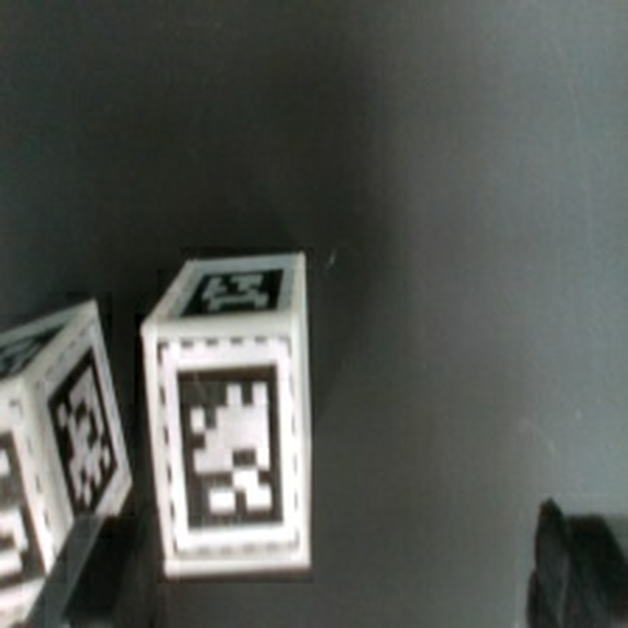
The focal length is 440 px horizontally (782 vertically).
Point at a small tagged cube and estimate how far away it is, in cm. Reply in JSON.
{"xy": [225, 349], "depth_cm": 8.5}
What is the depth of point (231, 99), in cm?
10.7
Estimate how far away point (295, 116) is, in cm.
10.8
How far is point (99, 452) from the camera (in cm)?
11.0
